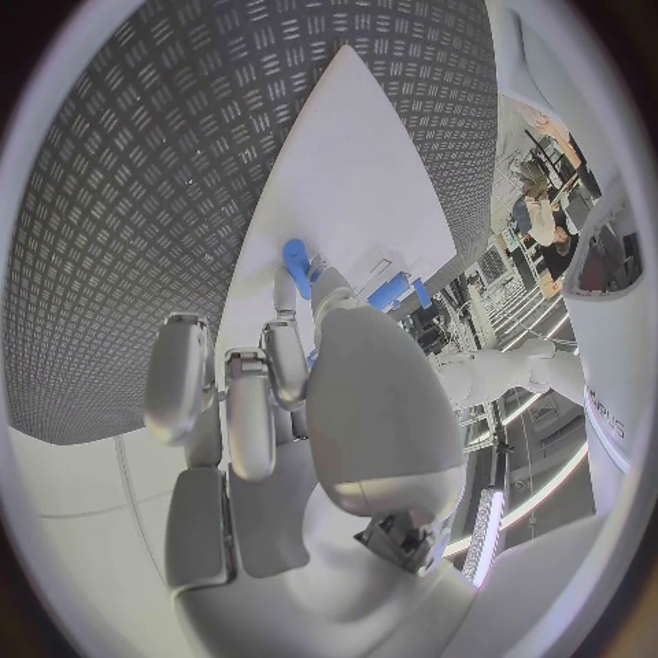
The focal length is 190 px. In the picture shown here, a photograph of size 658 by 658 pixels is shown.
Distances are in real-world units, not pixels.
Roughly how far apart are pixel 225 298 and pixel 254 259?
0.040 meters

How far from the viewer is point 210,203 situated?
69 millimetres

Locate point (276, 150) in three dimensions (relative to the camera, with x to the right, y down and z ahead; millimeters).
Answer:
(-20, -62, 65)

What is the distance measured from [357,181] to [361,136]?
0.023 m

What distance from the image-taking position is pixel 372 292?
0.205 meters

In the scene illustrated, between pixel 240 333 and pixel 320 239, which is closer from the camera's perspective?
pixel 320 239

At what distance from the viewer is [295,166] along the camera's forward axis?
72 mm

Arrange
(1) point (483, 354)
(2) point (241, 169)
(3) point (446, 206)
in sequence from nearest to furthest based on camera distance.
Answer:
(2) point (241, 169)
(3) point (446, 206)
(1) point (483, 354)

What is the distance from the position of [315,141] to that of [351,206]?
4.6 centimetres

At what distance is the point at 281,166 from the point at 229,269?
6.3cm

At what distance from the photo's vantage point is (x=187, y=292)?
102mm

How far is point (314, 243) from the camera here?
0.394 ft

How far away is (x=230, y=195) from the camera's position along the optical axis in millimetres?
71

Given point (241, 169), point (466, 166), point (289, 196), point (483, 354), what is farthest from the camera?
point (483, 354)

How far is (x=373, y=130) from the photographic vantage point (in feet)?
0.230

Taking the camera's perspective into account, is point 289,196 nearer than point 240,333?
Yes

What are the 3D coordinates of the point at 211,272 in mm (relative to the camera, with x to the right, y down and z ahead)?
(-69, -28, 102)

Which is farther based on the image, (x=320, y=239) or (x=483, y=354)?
(x=483, y=354)

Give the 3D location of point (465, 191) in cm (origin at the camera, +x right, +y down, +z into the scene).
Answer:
(15.2, -11.7, 14.1)

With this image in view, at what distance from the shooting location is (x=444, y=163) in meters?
0.103

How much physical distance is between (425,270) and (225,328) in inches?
12.22

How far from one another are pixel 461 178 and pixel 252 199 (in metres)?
0.182

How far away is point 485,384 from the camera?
0.315 meters
